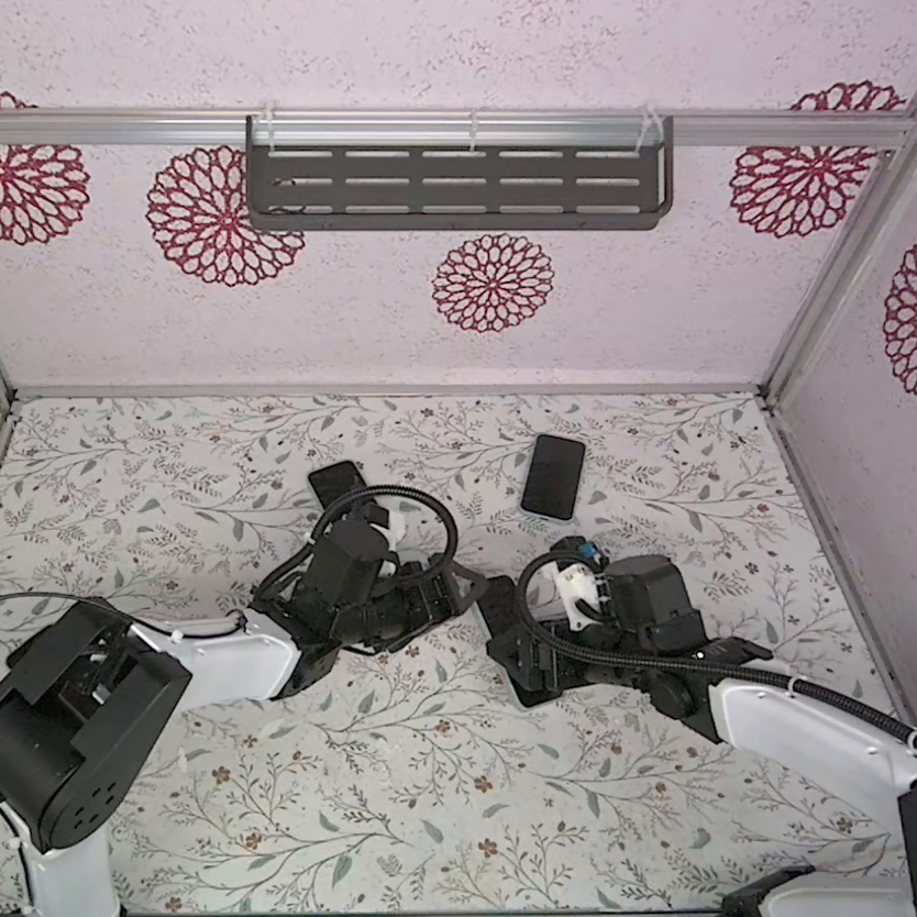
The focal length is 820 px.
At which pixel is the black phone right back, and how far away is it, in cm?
(552, 485), 114.2 cm
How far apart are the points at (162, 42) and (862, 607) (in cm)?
109.3
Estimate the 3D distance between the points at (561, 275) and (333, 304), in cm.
32.0
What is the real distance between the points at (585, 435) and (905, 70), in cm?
55.9
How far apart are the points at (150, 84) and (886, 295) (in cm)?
94.2
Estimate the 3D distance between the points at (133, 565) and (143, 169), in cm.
49.0
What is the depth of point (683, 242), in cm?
109.2
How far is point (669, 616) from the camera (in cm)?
70.7
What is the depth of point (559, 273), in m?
1.13
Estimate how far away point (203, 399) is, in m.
1.23
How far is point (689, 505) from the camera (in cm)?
111.2
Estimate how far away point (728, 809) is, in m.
0.86
